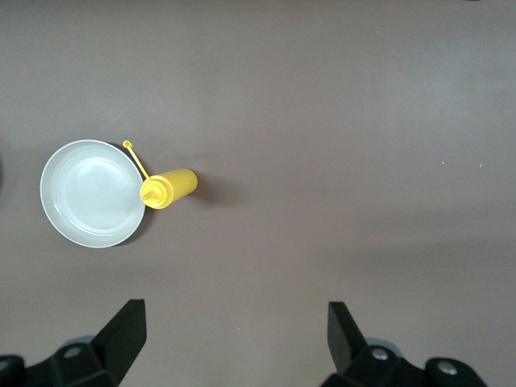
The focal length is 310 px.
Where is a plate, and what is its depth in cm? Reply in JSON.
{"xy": [90, 185], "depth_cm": 58.1}
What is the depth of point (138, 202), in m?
0.575
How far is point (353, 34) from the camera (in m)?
0.520
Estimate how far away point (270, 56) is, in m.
0.533
